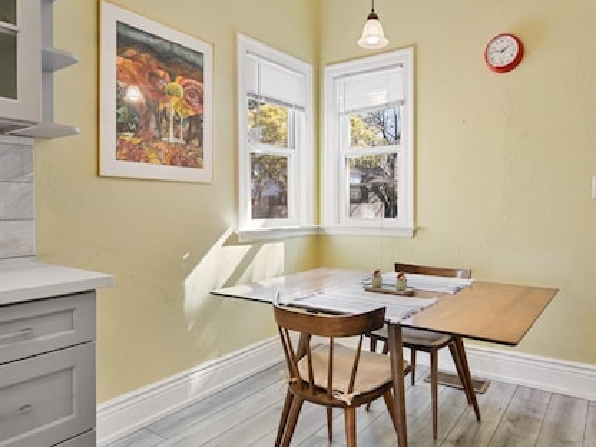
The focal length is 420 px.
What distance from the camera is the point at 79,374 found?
154 cm

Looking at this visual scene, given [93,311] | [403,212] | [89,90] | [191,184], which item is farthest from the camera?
[403,212]

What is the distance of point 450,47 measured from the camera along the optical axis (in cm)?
276

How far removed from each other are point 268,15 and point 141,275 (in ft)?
6.46

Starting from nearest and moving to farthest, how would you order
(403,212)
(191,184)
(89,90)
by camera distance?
(89,90)
(191,184)
(403,212)

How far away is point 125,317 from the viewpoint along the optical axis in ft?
7.58

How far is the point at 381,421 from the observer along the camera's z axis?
223 centimetres

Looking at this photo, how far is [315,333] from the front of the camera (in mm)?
1468

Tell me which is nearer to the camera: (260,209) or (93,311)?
(93,311)

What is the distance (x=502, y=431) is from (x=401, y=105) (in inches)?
86.7

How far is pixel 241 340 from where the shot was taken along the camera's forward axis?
9.57 ft

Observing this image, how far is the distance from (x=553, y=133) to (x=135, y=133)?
2.39m

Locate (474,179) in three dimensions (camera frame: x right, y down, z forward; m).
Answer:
(1.19, -0.29, 2.68)

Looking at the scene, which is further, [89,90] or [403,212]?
[403,212]

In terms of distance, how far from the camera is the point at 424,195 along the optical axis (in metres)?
2.92

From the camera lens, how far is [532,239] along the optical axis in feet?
8.10

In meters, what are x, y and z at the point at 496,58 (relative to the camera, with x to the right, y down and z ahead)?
(1.28, -1.07, 2.53)

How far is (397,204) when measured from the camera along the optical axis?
10.2 feet

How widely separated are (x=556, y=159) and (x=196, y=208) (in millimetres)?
2198

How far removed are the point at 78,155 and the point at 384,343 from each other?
189cm

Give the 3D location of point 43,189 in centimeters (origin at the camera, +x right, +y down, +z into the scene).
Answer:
(-108, -15, 202)

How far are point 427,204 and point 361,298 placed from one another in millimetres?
1304
